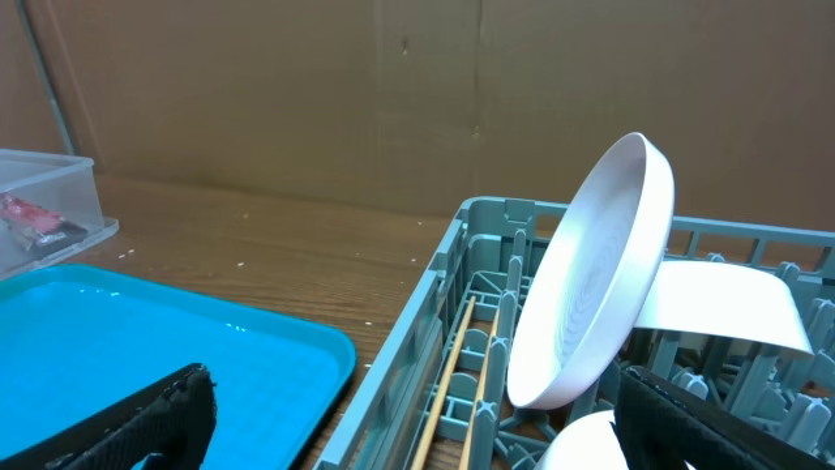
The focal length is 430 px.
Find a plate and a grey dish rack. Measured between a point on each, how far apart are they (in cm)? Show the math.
Plate: at (604, 253), depth: about 29.0 cm
Grey dish rack: at (485, 261), depth: about 45.7 cm
Gap across the image: about 5.6 cm
Depth gap = 45.7 - 29.0 = 16.7 cm
Straight-line distance = sqrt(gap across the image^2 + depth gap^2) = sqrt(5.6^2 + 16.7^2) = 17.6 cm
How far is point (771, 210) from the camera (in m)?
0.516
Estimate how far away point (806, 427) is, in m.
0.204
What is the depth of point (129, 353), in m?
0.373
